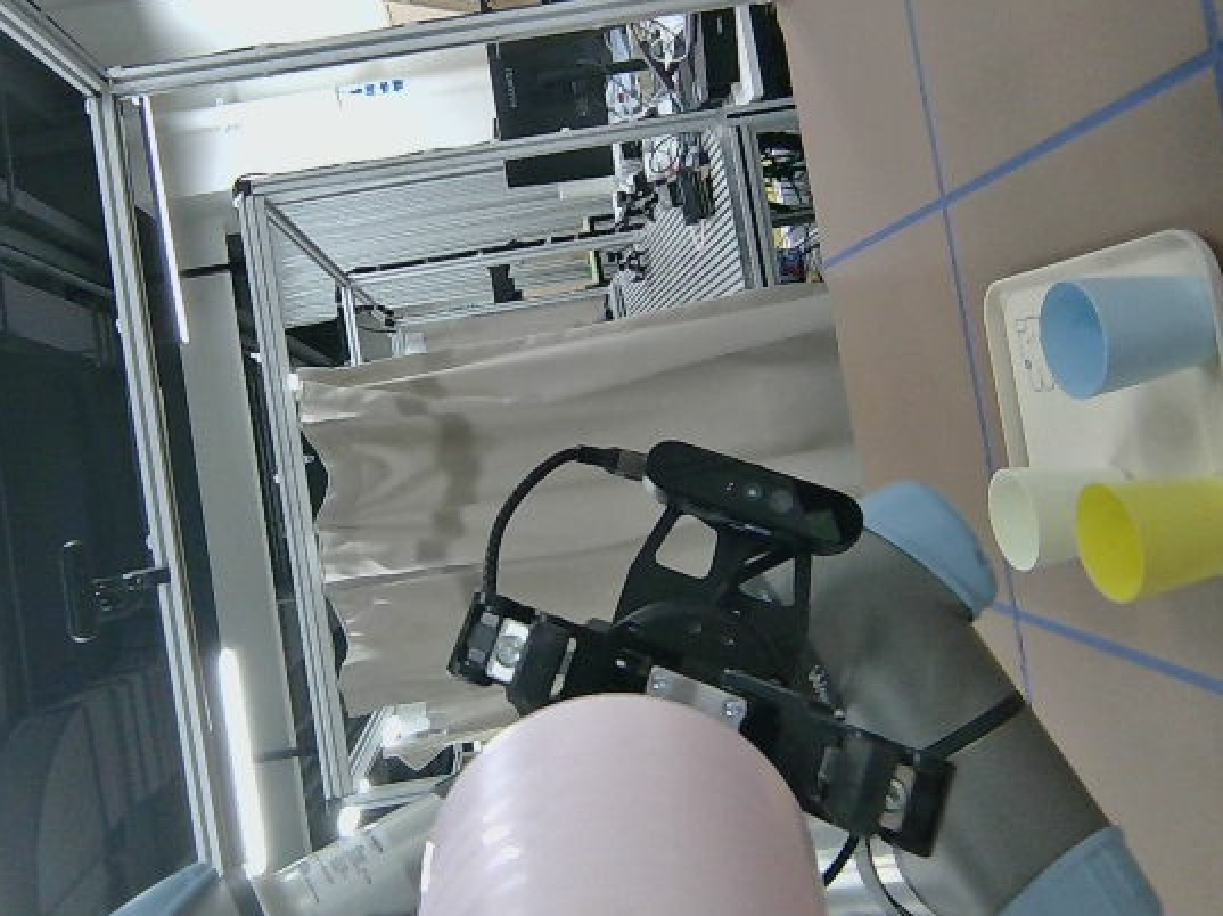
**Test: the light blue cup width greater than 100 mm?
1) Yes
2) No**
2

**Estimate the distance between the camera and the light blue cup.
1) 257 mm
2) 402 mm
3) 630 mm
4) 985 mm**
3

